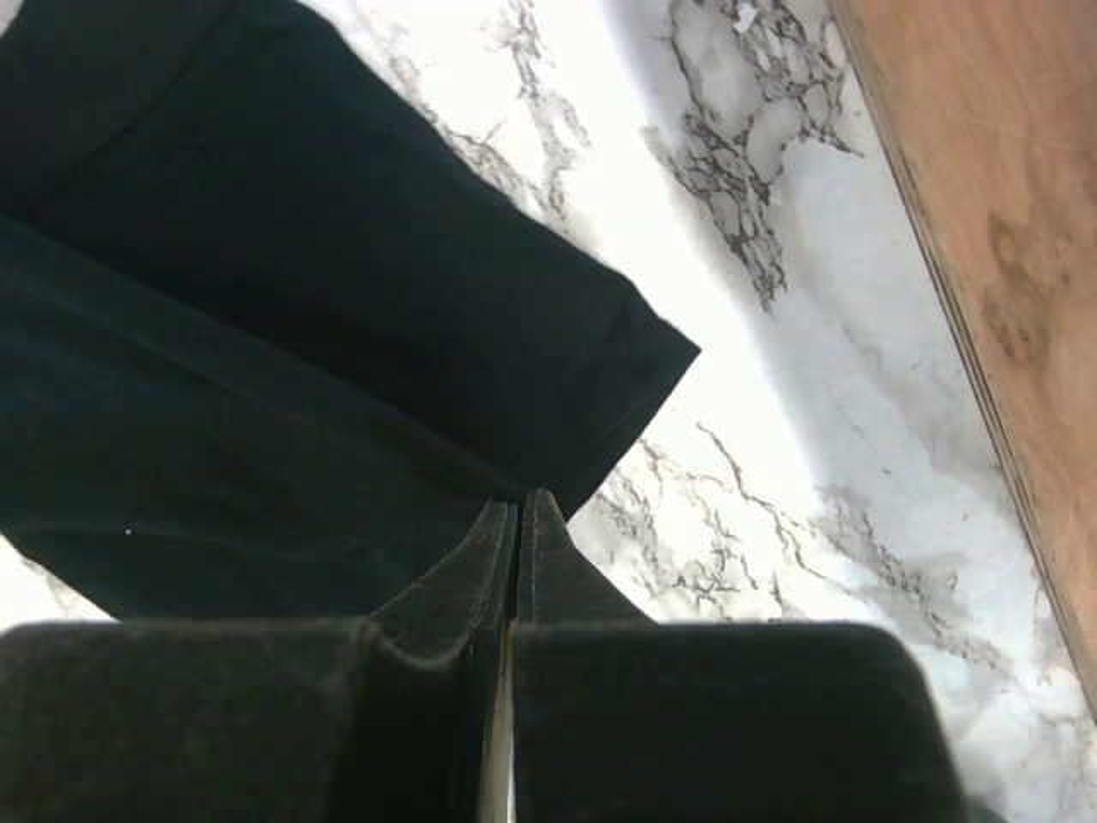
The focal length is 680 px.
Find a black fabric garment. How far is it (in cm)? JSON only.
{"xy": [237, 167], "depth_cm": 19.7}
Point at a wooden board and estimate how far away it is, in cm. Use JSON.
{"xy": [981, 86], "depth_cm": 20.7}
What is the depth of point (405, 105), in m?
0.202
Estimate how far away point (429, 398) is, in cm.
22.2
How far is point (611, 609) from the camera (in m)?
0.081
